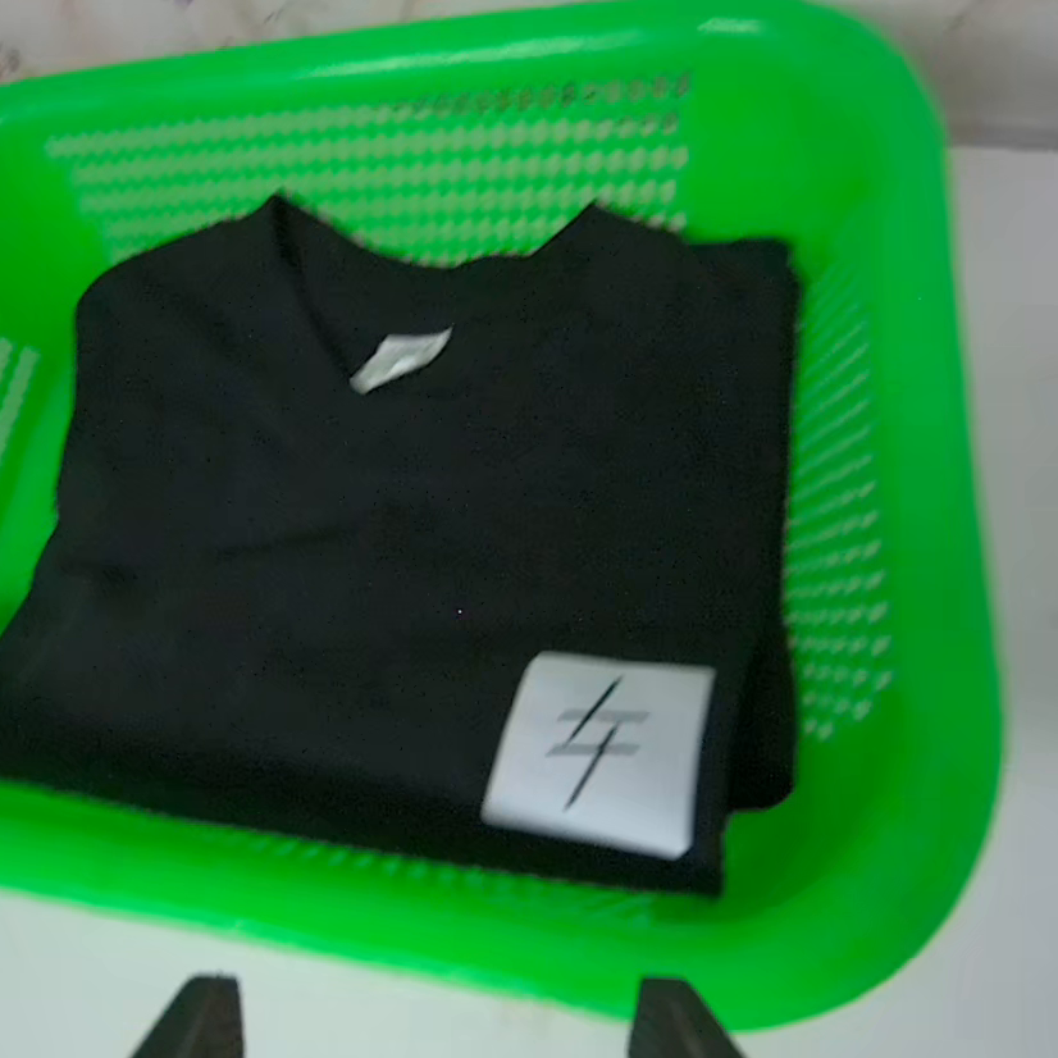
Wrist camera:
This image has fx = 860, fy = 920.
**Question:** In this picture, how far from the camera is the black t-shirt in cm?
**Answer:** around 29.5 cm

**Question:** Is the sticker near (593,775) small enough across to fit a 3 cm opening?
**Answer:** no

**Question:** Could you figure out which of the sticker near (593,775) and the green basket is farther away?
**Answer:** the green basket

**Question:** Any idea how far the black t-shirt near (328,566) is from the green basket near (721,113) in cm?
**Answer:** around 18.6 cm

